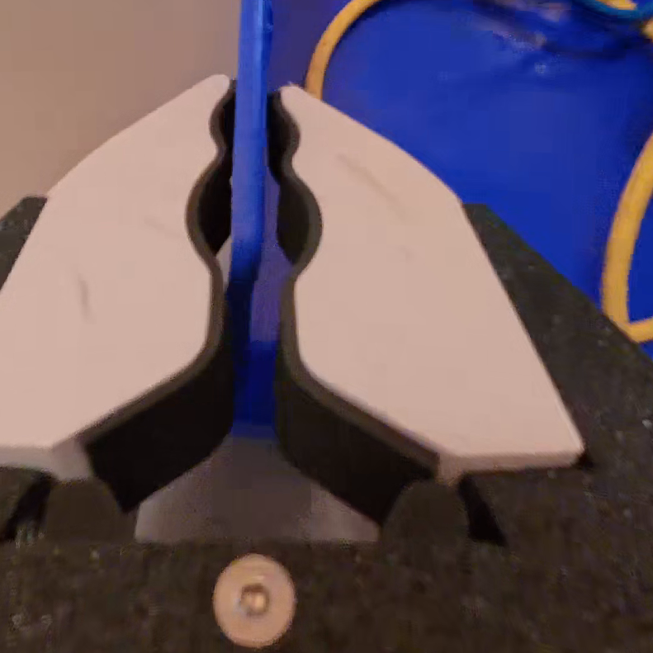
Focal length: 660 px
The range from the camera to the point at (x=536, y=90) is 0.241 metres.
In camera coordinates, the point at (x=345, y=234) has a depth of 0.089 metres.
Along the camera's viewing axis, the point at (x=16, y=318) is 0.075 metres out.
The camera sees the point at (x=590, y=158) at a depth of 0.239 metres.
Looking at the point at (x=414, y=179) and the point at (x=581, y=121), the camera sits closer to the point at (x=414, y=179).
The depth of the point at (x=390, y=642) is 0.055 metres.
